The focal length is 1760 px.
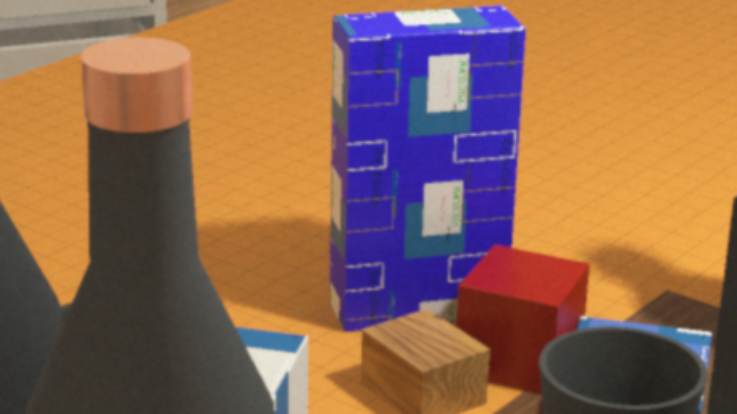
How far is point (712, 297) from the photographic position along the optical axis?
1.025 metres

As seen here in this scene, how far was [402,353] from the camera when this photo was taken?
2.919ft

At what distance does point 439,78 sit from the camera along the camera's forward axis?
0.927 meters

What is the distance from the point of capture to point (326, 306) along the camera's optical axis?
1.004 meters

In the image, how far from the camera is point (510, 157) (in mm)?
956

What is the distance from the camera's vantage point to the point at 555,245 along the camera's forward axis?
1.084 meters

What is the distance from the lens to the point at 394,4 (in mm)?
1516

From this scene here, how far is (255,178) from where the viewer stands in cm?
117.0

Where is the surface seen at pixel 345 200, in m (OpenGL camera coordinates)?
(-0.012, 0.003, -0.945)

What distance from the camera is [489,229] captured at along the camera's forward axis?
972 mm

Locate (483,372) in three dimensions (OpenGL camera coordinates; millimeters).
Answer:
(59, -85, -899)
